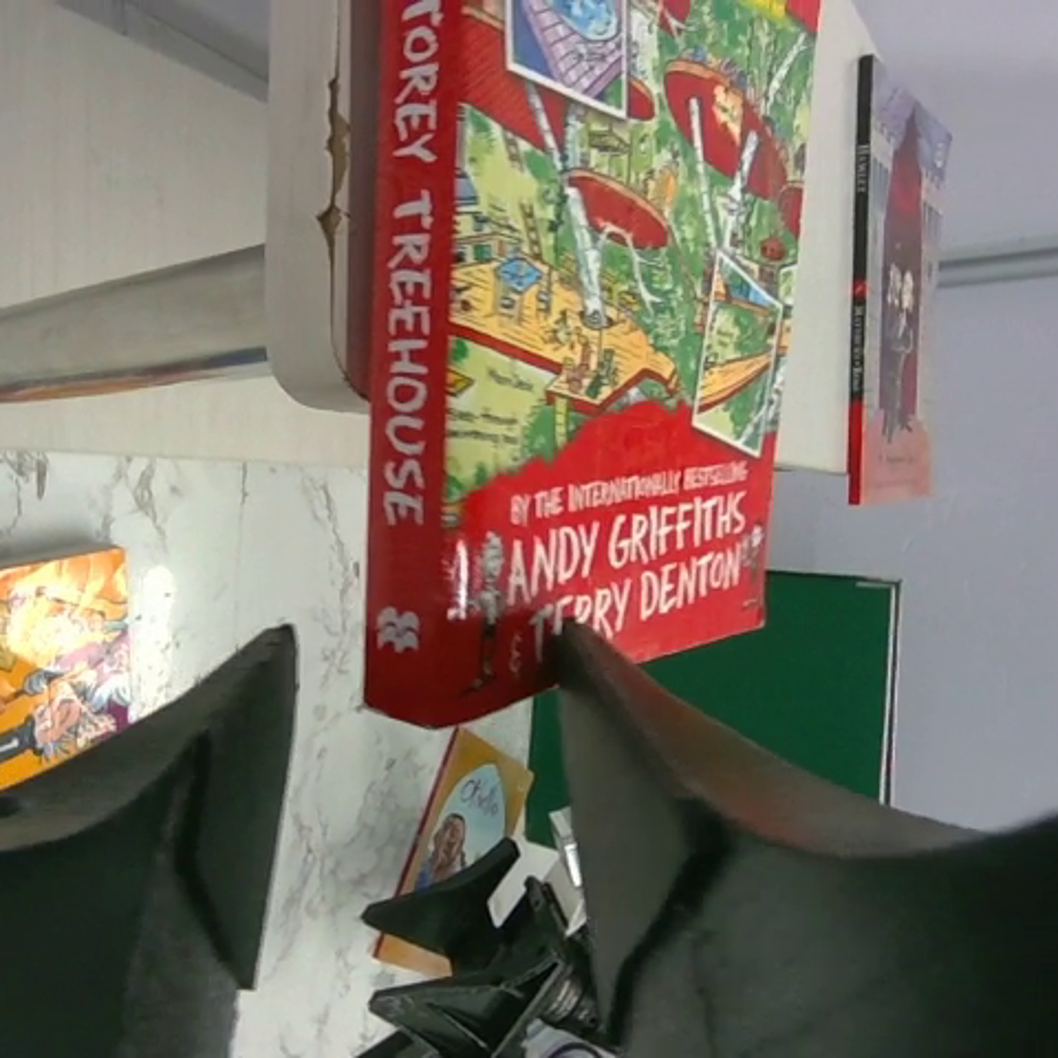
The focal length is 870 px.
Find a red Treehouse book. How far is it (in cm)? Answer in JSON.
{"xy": [589, 159], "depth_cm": 14.7}
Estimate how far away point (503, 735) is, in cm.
81.5
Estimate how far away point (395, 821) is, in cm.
69.7
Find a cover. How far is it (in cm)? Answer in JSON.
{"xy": [902, 144], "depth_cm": 40.6}
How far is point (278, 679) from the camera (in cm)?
12.7
